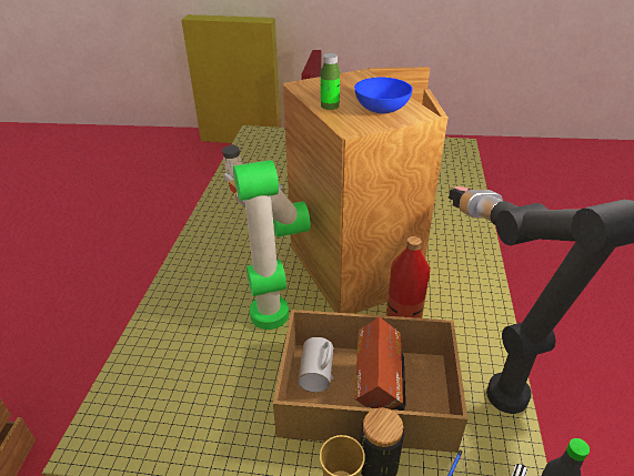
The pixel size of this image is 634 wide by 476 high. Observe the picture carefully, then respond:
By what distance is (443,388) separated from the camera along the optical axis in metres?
1.18

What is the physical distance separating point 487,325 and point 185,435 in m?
0.79

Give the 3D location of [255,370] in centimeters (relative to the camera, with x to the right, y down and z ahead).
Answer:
(-14.6, 31.6, 123.6)

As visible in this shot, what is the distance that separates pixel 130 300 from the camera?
236.5 centimetres

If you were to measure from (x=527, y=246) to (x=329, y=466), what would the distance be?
1.99m

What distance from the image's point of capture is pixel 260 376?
122.1 centimetres

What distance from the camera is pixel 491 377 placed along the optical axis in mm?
1173

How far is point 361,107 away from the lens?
3.861 feet

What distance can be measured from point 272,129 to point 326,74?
1.17 metres

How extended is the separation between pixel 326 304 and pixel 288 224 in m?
0.27

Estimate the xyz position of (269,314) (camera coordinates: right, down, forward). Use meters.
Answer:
(-0.122, 0.197, 1.329)

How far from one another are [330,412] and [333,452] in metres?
0.07

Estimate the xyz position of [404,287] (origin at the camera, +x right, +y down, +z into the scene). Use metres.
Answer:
(0.196, 0.112, 1.155)

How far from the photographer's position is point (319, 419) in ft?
3.42

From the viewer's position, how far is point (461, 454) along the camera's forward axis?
105.5cm

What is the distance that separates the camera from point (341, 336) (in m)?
1.26

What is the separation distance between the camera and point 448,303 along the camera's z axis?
140.6 cm

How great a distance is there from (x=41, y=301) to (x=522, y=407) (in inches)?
82.94
